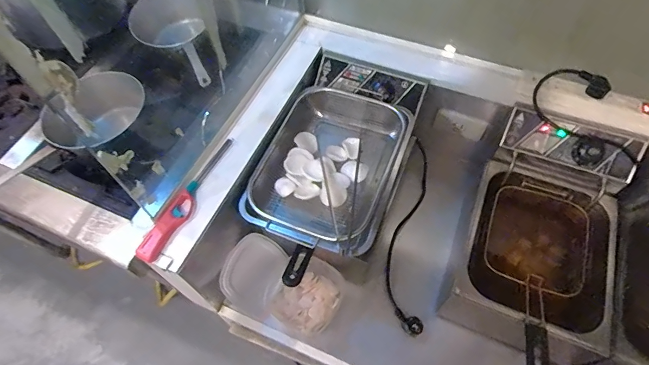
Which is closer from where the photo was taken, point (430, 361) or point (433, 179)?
point (430, 361)

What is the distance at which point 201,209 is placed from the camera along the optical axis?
0.693 metres

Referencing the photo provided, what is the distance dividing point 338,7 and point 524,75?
0.467m

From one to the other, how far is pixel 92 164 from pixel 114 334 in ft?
3.200

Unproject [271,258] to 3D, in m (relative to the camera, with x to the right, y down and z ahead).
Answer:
(-0.120, 0.172, 0.884)

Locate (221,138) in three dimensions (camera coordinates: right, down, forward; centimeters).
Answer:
(-20.5, -8.7, 77.4)

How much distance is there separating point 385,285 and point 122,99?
2.329ft

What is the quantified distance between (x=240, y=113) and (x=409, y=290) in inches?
20.98

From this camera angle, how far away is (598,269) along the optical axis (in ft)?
2.546

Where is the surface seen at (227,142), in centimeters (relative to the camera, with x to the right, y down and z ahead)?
(-19.2, -8.0, 77.0)

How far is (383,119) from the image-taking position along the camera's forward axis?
856mm

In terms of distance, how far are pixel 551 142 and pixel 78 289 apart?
175.8 centimetres

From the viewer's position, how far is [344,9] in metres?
0.976

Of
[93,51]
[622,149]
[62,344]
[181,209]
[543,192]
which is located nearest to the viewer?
[181,209]

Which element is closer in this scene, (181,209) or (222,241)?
(181,209)

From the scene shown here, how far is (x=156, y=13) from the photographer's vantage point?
885 millimetres

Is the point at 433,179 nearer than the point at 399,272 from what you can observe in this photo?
No

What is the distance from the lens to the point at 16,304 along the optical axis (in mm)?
1643

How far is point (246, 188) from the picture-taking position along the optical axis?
2.490ft

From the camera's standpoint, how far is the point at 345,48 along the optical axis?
0.930 meters

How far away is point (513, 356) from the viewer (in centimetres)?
81.4

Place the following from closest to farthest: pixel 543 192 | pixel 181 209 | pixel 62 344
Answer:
pixel 181 209 → pixel 543 192 → pixel 62 344

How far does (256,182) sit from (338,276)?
0.926 feet
